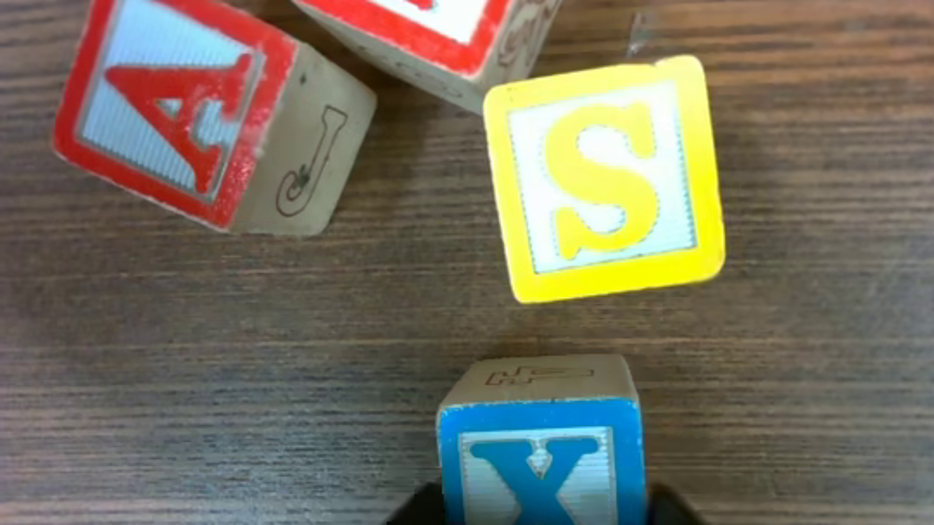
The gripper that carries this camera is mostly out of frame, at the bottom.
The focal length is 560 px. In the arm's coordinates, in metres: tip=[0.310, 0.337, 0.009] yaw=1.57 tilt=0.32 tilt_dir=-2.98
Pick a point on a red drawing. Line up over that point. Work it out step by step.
Red drawing: pixel (194, 85)
Going straight down, the gripper lands at: (545, 511)
Offset right in the image ≈ -0.049 m
Offset up in the image ≈ 0.066 m
Image right, in the arm's axes = (cos(yaw), sin(yaw)) = (cos(1.57), sin(1.57)) = (0.001, 1.000)
Image up, in the arm's axes = (-sin(yaw), cos(yaw)) = (-1.000, 0.001)
Move = offset right · image right + offset up · image up = -0.049 · (0.001, 1.000) + 0.066 · (-1.000, 0.001) = (-0.066, -0.049) m
New position = tip + move = (0.310, 0.337) + (-0.066, -0.049) = (0.244, 0.288) m
Length of the move = √((-0.066)² + (-0.049)²) = 0.082 m
Lined up before the move (within 0.02 m)? 0.082 ≥ 0.02, so no
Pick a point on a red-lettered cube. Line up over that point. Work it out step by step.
Red-lettered cube: pixel (454, 42)
Going straight down, the gripper lands at: (545, 511)
Offset right in the image ≈ -0.012 m
Offset up in the image ≈ 0.071 m
Image right, in the arm's axes = (cos(yaw), sin(yaw)) = (cos(1.57), sin(1.57)) = (0.001, 1.000)
Image up, in the arm's axes = (-sin(yaw), cos(yaw)) = (-1.000, 0.001)
Move = offset right · image right + offset up · image up = -0.012 · (0.001, 1.000) + 0.071 · (-1.000, 0.001) = (-0.071, -0.012) m
New position = tip + move = (0.310, 0.337) + (-0.071, -0.012) = (0.239, 0.325) m
Length of the move = √((-0.071)² + (-0.012)²) = 0.072 m
Lined up before the move (within 0.02 m)? 0.072 ≥ 0.02, so no
